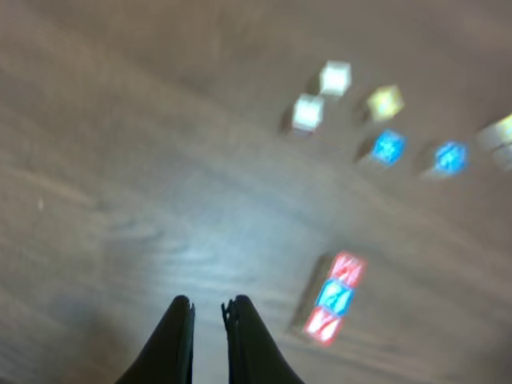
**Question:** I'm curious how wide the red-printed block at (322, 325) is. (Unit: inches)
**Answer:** 1.2 in

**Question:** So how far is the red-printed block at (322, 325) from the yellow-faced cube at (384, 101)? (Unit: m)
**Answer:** 0.269 m

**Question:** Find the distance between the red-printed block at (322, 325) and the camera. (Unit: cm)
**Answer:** 34.4 cm

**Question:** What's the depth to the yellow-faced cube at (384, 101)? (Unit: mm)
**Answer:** 413 mm

